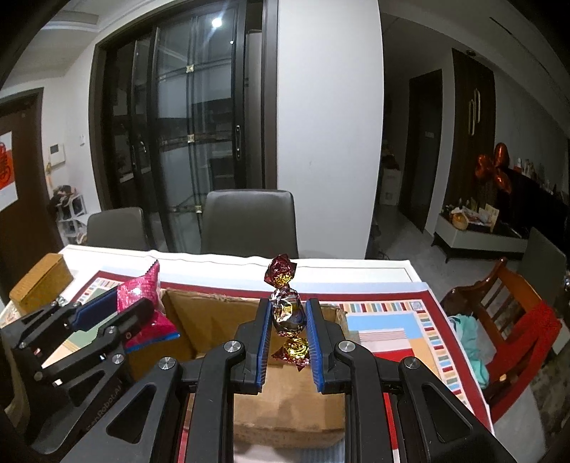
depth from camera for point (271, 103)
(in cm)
About 101.1 cm
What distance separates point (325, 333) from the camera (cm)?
About 8.5 cm
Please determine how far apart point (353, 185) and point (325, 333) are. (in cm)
About 123.3 cm
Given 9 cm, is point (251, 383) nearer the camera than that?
Yes
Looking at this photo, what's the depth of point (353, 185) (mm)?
About 1199 mm
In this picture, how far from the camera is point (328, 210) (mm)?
About 1290 mm
